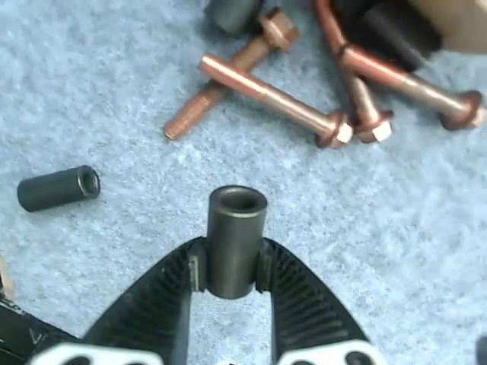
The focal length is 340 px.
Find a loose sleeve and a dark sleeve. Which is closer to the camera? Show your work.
Loose sleeve: at (60, 188), depth ~ 16.4 cm
Dark sleeve: at (237, 236), depth ~ 10.5 cm
Compare the depths: 10.5 < 16.4
Closer: dark sleeve
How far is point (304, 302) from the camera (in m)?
0.094
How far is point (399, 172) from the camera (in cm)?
17.7
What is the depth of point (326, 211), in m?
0.187
